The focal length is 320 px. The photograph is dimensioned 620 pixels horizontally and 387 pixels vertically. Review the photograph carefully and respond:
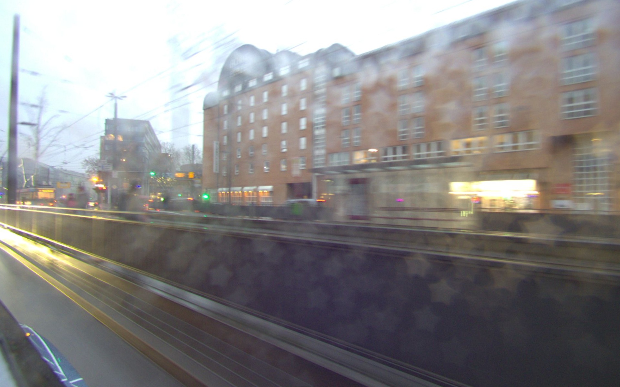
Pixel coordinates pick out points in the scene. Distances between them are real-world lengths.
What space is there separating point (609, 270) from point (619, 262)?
40.9 inches

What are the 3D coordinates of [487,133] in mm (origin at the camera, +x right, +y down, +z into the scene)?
(16997, -5405, 30108)

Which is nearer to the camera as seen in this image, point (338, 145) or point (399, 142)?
point (399, 142)

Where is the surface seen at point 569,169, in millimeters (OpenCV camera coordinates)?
(22201, -1883, 27032)

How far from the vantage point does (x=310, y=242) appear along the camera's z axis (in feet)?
38.2

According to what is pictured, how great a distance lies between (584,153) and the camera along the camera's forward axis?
27.9 meters

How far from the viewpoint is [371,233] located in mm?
12177

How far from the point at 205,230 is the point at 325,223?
6260mm

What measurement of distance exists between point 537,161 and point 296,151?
28.6 metres

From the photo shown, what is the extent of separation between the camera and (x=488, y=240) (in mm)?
9637

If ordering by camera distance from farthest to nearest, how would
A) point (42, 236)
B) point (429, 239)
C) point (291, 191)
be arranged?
1. point (291, 191)
2. point (429, 239)
3. point (42, 236)

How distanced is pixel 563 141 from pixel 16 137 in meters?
37.4

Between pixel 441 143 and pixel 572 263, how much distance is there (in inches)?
1149

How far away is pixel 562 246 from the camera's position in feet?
27.6

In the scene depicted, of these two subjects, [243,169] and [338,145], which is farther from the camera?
[243,169]

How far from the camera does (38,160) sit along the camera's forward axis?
13484 mm

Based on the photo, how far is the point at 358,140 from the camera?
42004 mm

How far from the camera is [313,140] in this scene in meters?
44.6

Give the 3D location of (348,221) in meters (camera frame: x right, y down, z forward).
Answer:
(2.26, 1.48, 16.86)

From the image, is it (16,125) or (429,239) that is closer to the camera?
(429,239)

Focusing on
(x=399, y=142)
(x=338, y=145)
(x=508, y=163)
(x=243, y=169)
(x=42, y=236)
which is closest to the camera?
(x=42, y=236)

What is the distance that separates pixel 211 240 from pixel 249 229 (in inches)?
175

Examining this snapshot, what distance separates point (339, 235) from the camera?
13.2 metres
